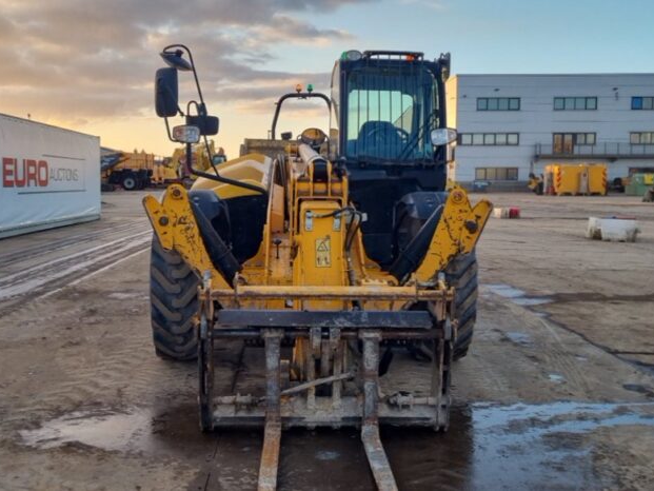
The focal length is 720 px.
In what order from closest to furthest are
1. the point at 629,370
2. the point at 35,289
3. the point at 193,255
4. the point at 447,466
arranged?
1. the point at 447,466
2. the point at 193,255
3. the point at 629,370
4. the point at 35,289

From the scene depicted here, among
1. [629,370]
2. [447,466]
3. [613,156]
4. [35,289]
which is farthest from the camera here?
[613,156]

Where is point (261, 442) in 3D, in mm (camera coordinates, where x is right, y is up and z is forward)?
(-420, -1262, 4631)

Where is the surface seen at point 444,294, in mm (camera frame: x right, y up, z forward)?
(727, -303, 4499)

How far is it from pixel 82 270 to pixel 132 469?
8782 mm

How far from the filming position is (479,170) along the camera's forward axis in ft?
204

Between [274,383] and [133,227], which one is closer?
[274,383]

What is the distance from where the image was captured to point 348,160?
22.7ft

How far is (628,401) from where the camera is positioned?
5680 mm

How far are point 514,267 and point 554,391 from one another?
8.15 metres

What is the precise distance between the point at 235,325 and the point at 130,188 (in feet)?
165

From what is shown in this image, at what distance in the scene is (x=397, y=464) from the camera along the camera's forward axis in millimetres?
4342

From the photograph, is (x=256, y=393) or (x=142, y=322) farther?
(x=142, y=322)

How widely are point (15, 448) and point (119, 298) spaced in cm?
524

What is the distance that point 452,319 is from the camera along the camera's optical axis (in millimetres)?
4525

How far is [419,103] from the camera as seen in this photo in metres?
7.15

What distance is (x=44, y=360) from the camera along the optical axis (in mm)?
6431

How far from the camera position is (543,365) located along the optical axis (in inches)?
264

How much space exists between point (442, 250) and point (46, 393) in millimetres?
3243

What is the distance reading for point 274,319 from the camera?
173 inches

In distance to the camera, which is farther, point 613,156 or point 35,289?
point 613,156

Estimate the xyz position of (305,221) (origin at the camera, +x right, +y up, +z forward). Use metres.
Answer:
(-0.15, 0.16, 5.03)

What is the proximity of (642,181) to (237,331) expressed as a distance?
5533 cm
